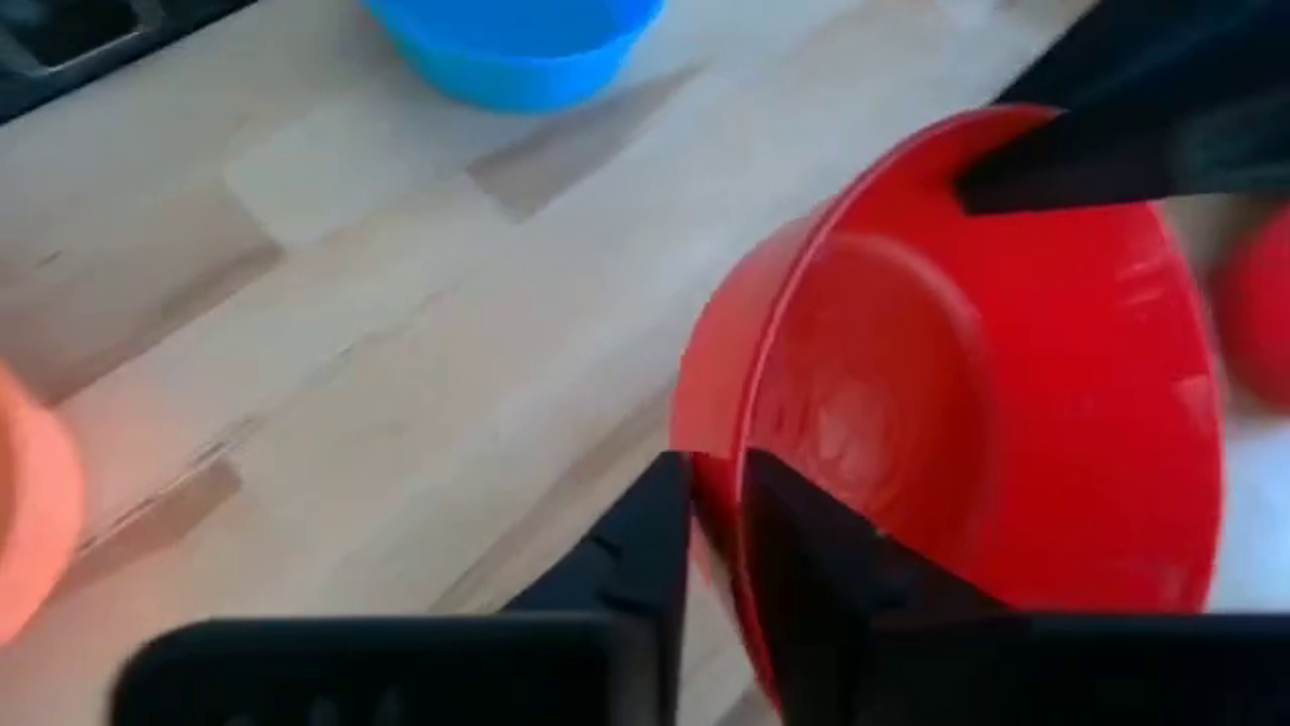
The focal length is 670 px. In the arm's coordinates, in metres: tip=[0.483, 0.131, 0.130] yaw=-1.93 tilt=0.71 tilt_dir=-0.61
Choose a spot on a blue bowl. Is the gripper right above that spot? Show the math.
Blue bowl: at (504, 37)
Where the gripper would land: (610, 544)
Offset right in the picture ~ -0.051 m
Offset up in the picture ~ 0.202 m
Picture right, in the arm's axes = (cos(yaw), sin(yaw)) = (cos(-1.93), sin(-1.93)) = (-0.352, -0.936)
Picture up, in the arm's axes = (-sin(yaw), cos(yaw)) = (0.936, -0.352)
Move = offset right * picture right + offset up * picture up = -0.051 * (-0.352, -0.936) + 0.202 * (0.936, -0.352) = (0.207, -0.023) m
New position = tip + move = (0.483, 0.131) + (0.207, -0.023) = (0.690, 0.108) m
Length of the move = sqrt(0.207**2 + (-0.023)**2) = 0.208 m
Lined up (within 0.02 m)? 0.208 >= 0.02, so no
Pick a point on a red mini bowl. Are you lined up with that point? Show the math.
Red mini bowl: at (956, 355)
Where the gripper would land: (610, 544)
Offset right in the picture ~ 0.064 m
Offset up in the picture ~ 0.036 m
Picture right, in the arm's axes = (cos(yaw), sin(yaw)) = (cos(-1.93), sin(-1.93)) = (-0.352, -0.936)
Picture up, in the arm's axes = (-sin(yaw), cos(yaw)) = (0.936, -0.352)
Move = offset right * picture right + offset up * picture up = 0.064 * (-0.352, -0.936) + 0.036 * (0.936, -0.352) = (0.011, -0.073) m
New position = tip + move = (0.483, 0.131) + (0.011, -0.073) = (0.494, 0.058) m
Length of the move = sqrt(0.011**2 + (-0.073)**2) = 0.074 m
Lined up (within 0.02 m)? 0.074 >= 0.02, so no
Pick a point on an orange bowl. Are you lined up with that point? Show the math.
Orange bowl: at (43, 480)
Where the gripper would land: (610, 544)
Offset right in the picture ~ -0.152 m
Offset up in the picture ~ 0.010 m
Picture right, in the arm's axes = (cos(yaw), sin(yaw)) = (cos(-1.93), sin(-1.93)) = (-0.352, -0.936)
Picture up, in the arm's axes = (-sin(yaw), cos(yaw)) = (0.936, -0.352)
Move = offset right * picture right + offset up * picture up = -0.152 * (-0.352, -0.936) + 0.010 * (0.936, -0.352) = (0.063, 0.139) m
New position = tip + move = (0.483, 0.131) + (0.063, 0.139) = (0.546, 0.270) m
Length of the move = sqrt(0.063**2 + 0.139**2) = 0.153 m
Lined up (within 0.02 m)? 0.153 >= 0.02, so no
